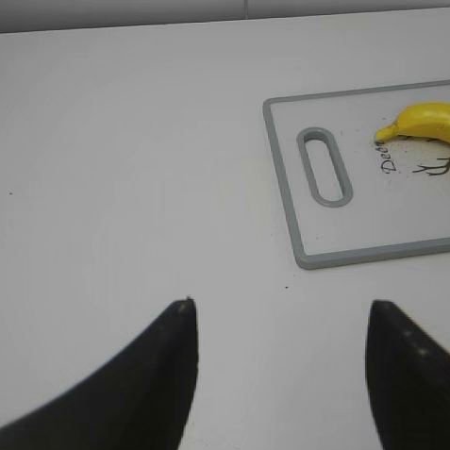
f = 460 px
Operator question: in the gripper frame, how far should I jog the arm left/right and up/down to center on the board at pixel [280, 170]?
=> You'd move 0.3 cm to the right and 4.8 cm down.
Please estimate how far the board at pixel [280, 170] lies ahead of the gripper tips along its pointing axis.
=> Looks like 34.3 cm.
